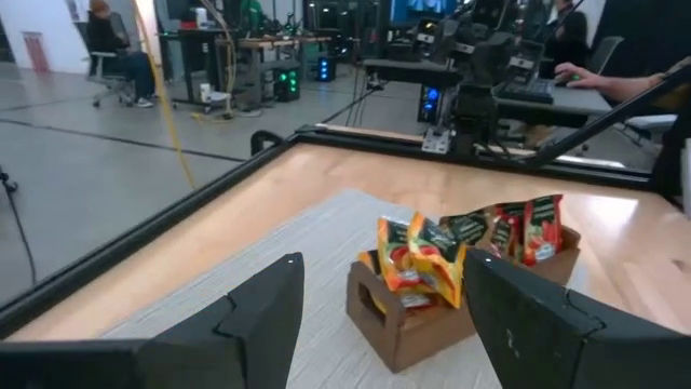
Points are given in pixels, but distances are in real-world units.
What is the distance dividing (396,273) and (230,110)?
4.497 meters

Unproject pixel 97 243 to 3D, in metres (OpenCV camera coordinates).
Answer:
(-1.361, 0.248, 1.880)

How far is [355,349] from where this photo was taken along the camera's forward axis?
0.982 ft

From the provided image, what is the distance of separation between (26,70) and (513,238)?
711.1 centimetres

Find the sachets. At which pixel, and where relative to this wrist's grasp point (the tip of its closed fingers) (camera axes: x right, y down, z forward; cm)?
[424,251], offset (5.7, 2.8, 19.9)

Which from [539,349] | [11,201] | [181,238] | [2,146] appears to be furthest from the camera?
[2,146]

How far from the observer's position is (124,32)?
164.66 inches

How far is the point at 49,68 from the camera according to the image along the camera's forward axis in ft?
16.073

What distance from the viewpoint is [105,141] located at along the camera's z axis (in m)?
3.392

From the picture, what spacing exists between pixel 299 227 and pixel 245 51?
4725 millimetres

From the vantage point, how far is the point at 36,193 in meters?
2.370

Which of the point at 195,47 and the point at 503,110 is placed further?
the point at 195,47

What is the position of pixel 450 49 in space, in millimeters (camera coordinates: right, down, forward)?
(147, -214, 500)

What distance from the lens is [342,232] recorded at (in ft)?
1.547

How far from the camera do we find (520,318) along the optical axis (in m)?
0.075

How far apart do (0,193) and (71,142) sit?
1.174 meters

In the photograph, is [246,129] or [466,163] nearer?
[466,163]

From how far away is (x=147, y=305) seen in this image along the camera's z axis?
336 millimetres
